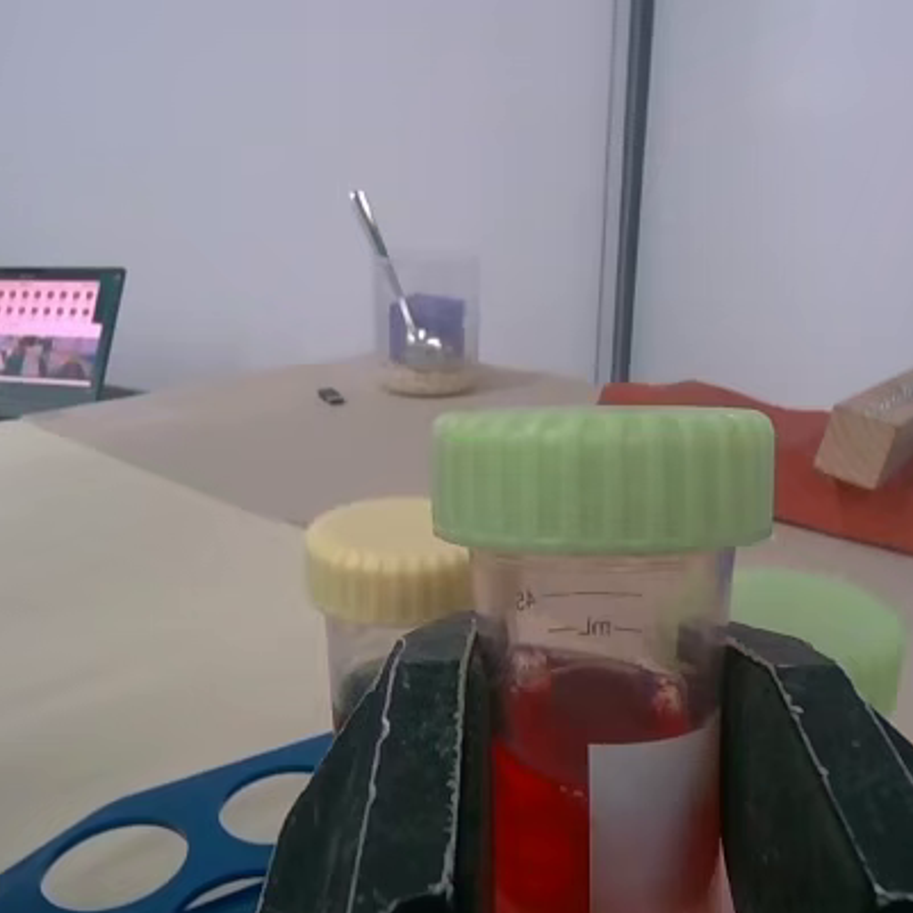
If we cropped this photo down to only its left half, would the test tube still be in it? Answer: No.
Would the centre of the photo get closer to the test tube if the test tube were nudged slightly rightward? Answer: No.
